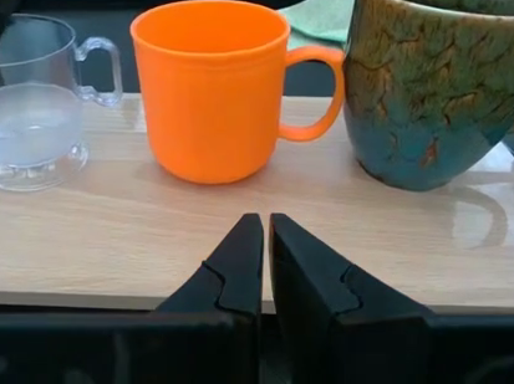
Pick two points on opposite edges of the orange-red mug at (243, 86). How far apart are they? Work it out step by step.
Physical span ~ 10.2 cm
Opposite edges: (230, 1), (257, 169)
Apparent span = sqrt((257 - 230)**2 + (169 - 1)**2) = 170 px
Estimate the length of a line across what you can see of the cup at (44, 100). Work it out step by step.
Physical span ~ 9.9 cm
Opposite edges: (10, 21), (76, 172)
Apparent span = sqrt((76 - 10)**2 + (172 - 21)**2) = 165 px
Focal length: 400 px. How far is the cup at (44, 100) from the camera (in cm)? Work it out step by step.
Depth = focal length * physical span / apparent span = 400 * 9.9 / 165 = 24.0 cm
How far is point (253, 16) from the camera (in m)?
0.24
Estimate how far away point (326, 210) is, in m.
0.23
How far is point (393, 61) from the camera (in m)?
0.19
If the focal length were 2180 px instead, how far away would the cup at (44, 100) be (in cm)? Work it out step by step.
Depth = focal length * physical span / apparent span = 2180 * 9.9 / 165 = 130.8 cm
